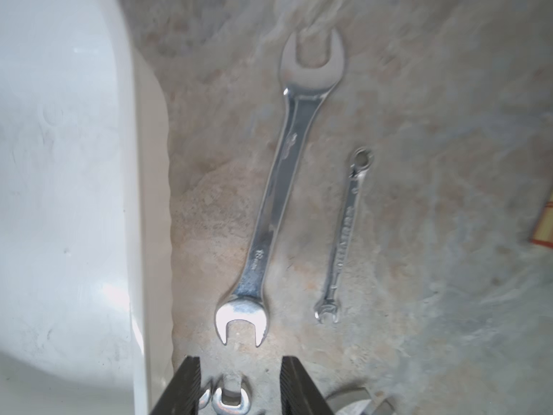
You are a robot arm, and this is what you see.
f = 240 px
### how much to move the arm left or right and up or down so it lines up with the big open-end wrench at pixel (280, 188)
I need it in inches. Use signs: + is left and down.
-0.8, -1.6

### I'm aiming for the storage box at pixel (17, 188): left or right from here?
left

### What move do the gripper fingers need, in their own frame, to reach the smaller wrench at pixel (344, 237) in inches? Count left and down and forward as positive.
-2.4, -0.6, +2.7

